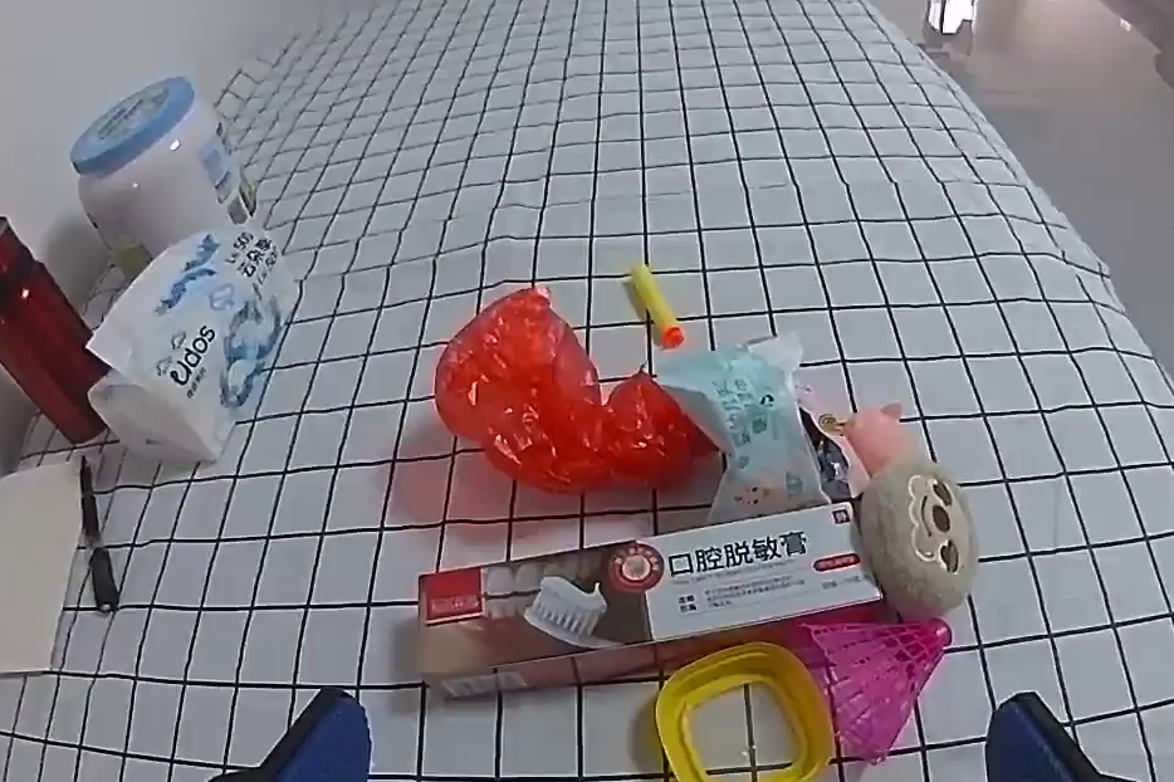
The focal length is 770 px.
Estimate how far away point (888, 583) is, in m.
0.333
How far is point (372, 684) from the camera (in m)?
0.359
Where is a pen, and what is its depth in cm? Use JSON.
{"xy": [103, 576], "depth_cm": 39.3}
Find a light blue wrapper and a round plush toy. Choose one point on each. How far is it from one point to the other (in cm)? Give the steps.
Light blue wrapper: pixel (749, 414), depth: about 35.5 cm
Round plush toy: pixel (919, 539), depth: about 33.2 cm
Offset across the image: about 9.4 cm
Depth offset = 35.5 - 33.2 = 2.3 cm
Straight-line distance = sqrt(offset across the image^2 + depth offset^2) = sqrt(9.4^2 + 2.3^2) = 9.7 cm
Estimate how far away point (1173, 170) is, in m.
1.870
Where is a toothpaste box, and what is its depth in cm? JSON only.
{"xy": [642, 602], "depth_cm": 33.8}
